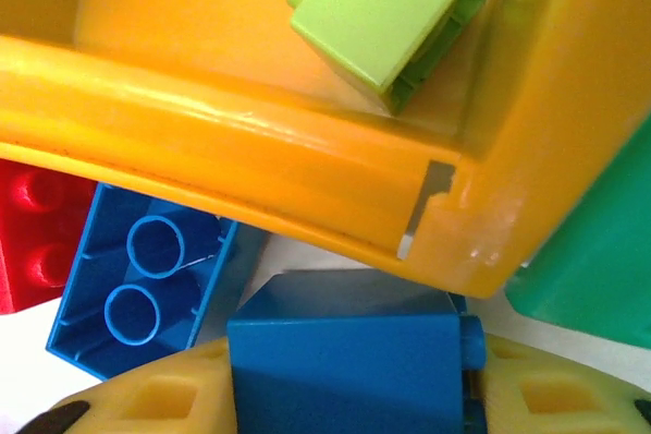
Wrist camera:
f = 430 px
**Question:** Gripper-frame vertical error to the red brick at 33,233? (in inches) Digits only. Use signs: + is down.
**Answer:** -1.1

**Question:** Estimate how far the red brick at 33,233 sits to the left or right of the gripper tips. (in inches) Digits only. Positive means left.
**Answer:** 2.6

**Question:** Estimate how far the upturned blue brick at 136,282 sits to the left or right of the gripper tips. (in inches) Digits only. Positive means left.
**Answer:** 1.8

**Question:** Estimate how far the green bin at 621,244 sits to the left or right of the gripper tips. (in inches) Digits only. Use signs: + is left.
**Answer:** -1.2

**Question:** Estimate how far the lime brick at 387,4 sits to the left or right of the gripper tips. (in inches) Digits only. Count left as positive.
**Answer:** -0.2

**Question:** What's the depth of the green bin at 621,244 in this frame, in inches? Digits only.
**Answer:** 1.8

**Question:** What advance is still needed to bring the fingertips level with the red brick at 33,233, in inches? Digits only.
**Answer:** 0.3

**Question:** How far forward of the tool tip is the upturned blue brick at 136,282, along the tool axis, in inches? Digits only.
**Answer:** 0.2

